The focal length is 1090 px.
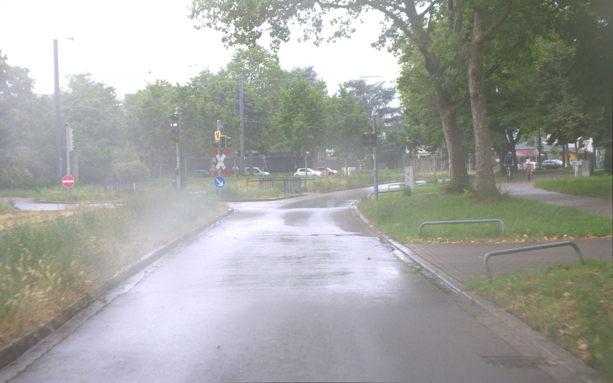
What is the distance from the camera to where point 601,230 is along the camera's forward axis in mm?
20749

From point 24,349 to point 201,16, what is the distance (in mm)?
28641

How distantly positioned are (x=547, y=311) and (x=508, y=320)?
0.42 m

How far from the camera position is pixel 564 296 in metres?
12.1

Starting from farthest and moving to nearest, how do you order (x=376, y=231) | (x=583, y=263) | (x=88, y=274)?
(x=376, y=231) > (x=583, y=263) > (x=88, y=274)

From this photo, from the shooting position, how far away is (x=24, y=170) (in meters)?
76.7

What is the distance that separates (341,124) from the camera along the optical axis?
7627 cm

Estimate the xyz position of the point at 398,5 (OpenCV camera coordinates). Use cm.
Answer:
(313, -600, 3631)

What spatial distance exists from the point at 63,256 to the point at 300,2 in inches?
972

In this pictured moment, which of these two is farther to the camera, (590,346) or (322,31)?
(322,31)

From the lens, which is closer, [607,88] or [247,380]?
[247,380]

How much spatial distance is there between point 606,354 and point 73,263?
5799 mm

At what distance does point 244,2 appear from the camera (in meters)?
35.4

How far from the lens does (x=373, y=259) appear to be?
17.9m

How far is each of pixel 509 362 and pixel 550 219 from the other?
1523 centimetres

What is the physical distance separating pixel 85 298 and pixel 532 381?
472 cm

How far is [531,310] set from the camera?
11042mm

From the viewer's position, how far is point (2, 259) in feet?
34.7

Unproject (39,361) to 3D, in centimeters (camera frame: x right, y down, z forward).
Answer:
(-212, 138, 874)

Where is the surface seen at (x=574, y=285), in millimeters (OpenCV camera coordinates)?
(3264, 1171, 13205)

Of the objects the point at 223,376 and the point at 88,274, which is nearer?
the point at 223,376

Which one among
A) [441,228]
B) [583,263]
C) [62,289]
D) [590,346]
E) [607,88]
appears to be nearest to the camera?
[590,346]

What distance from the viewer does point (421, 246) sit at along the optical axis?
20.5 m
